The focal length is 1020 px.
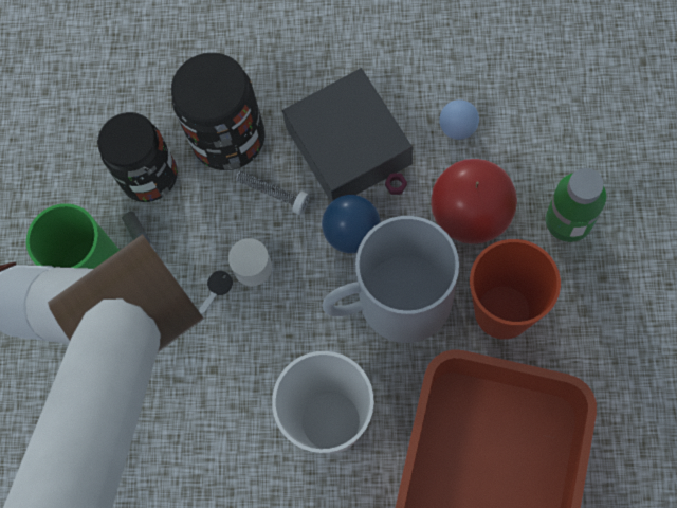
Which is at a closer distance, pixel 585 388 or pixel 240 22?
pixel 585 388

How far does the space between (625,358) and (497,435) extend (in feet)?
0.470

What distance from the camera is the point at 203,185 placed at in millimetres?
1054

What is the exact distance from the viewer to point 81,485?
469 millimetres

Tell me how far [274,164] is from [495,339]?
0.941ft

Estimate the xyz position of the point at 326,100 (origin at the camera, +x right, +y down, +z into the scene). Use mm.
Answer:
(-12, -154, 1026)

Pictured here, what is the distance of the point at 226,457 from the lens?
3.172ft

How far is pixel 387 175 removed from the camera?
1.038 meters

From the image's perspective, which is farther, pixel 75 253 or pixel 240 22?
pixel 240 22

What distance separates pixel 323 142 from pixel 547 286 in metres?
0.261

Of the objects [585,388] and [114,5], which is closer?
[585,388]

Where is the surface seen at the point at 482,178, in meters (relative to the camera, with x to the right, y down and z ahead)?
(0.135, -0.071, 0.959)

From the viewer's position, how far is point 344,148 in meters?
1.009

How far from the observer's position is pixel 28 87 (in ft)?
3.610

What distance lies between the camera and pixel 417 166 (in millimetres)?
1047

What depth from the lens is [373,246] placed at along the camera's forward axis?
0.946 m

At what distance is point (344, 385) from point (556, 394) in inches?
7.81
